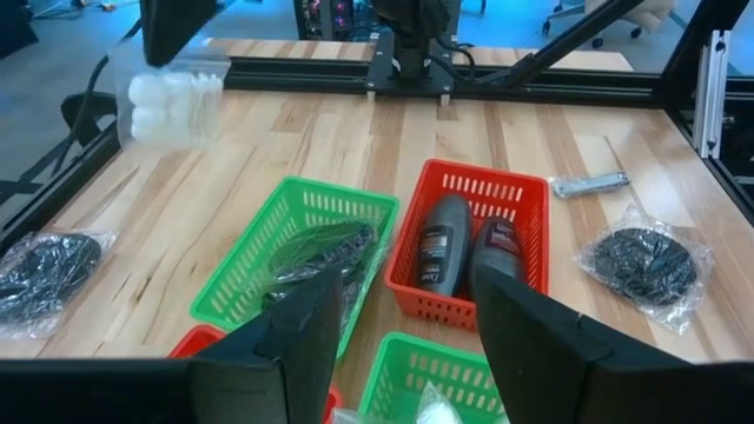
Considering only straight-line distance, is the red basket at pixel <509, 194> more than 56 cm from the gripper's fingertips? (yes/no)
Answer: No.
If the green basket at pixel <308, 204> stays put, which way does the red basket at pixel <509, 194> go to reach it, right or left?
Answer: Left.
Is 10 cm of forward travel too little to carry the fingertips to the point where they line up with the green basket at pixel <308, 204>? (yes/no)
Answer: Yes.
